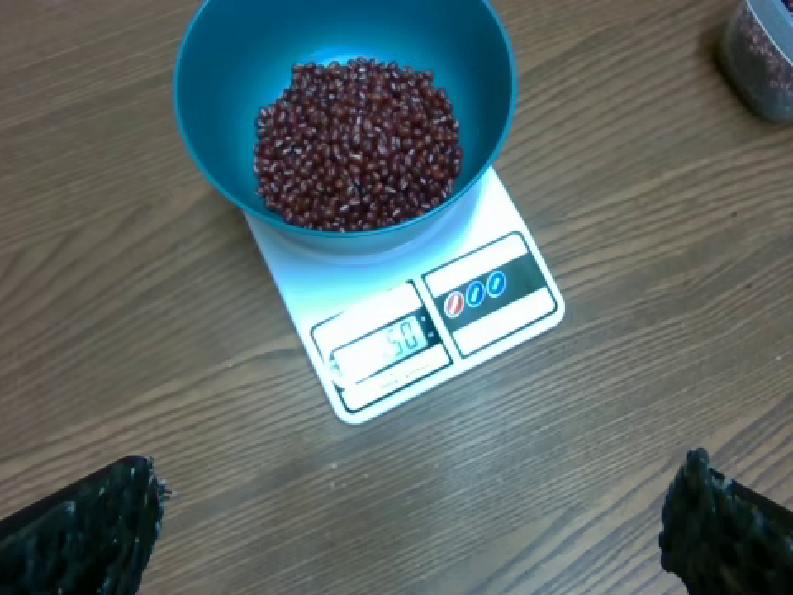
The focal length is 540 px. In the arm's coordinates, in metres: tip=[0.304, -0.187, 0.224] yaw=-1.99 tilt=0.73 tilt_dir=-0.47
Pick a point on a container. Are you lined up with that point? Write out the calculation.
Container: pixel (792, 81)
Where the gripper would land, going straight down: (401, 460)
Error right in the picture ≈ 0.236 m
Error up in the picture ≈ 0.228 m
Picture right, in the arm's axes = (cos(yaw), sin(yaw)) = (cos(-1.99), sin(-1.99)) = (-0.407, -0.913)
Picture up, in the arm's axes = (-sin(yaw), cos(yaw)) = (0.913, -0.407)
Move = error right * picture right + error up * picture up = 0.236 * (-0.407, -0.913) + 0.228 * (0.913, -0.407) = (0.112, -0.308) m
Target = tip + move = (0.304, -0.187) + (0.112, -0.308) = (0.416, -0.495) m
Length of the move = sqrt(0.112^2 + (-0.308)^2) = 0.328 m
Lined up (within 0.02 m)? 0.328 >= 0.02, so no
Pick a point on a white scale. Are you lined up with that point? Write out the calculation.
White scale: pixel (410, 313)
Where the gripper would land, going straight down: (401, 460)
Error right in the picture ≈ 0.003 m
Error up in the picture ≈ 0.084 m
Picture right, in the arm's axes = (cos(yaw), sin(yaw)) = (cos(-1.99), sin(-1.99)) = (-0.407, -0.913)
Picture up, in the arm's axes = (-sin(yaw), cos(yaw)) = (0.913, -0.407)
Move = error right * picture right + error up * picture up = 0.003 * (-0.407, -0.913) + 0.084 * (0.913, -0.407) = (0.075, -0.037) m
Target = tip + move = (0.304, -0.187) + (0.075, -0.037) = (0.379, -0.224) m
Length of the move = sqrt(0.075^2 + (-0.037)^2) = 0.084 m
Lined up (within 0.02 m)? 0.084 >= 0.02, so no
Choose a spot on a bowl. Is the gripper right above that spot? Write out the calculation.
Bowl: pixel (443, 35)
Where the gripper would land, going straight down: (401, 460)
Error right in the picture ≈ 0.018 m
Error up in the picture ≈ 0.237 m
Picture right, in the arm's axes = (cos(yaw), sin(yaw)) = (cos(-1.99), sin(-1.99)) = (-0.407, -0.913)
Picture up, in the arm's axes = (-sin(yaw), cos(yaw)) = (0.913, -0.407)
Move = error right * picture right + error up * picture up = 0.018 * (-0.407, -0.913) + 0.237 * (0.913, -0.407) = (0.209, -0.113) m
Target = tip + move = (0.304, -0.187) + (0.209, -0.113) = (0.513, -0.300) m
Length of the move = sqrt(0.209^2 + (-0.113)^2) = 0.238 m
Lined up (within 0.02 m)? 0.238 >= 0.02, so no
